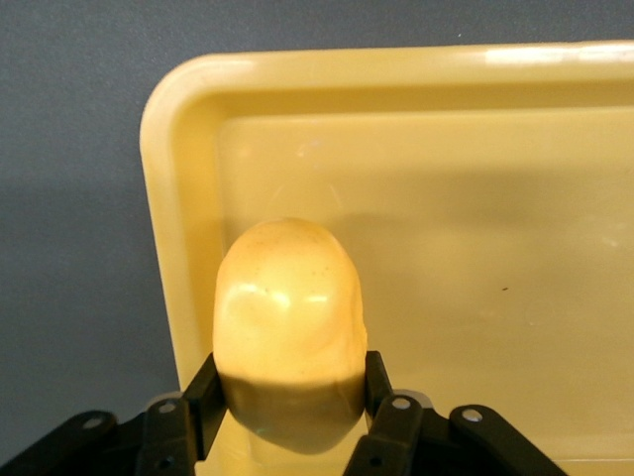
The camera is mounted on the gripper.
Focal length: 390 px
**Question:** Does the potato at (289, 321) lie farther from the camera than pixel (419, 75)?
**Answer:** no

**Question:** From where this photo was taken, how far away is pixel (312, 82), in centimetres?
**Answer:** 16.0 cm

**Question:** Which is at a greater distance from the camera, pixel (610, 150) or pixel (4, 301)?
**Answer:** pixel (4, 301)

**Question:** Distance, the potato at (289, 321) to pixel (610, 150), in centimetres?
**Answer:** 18.1 cm

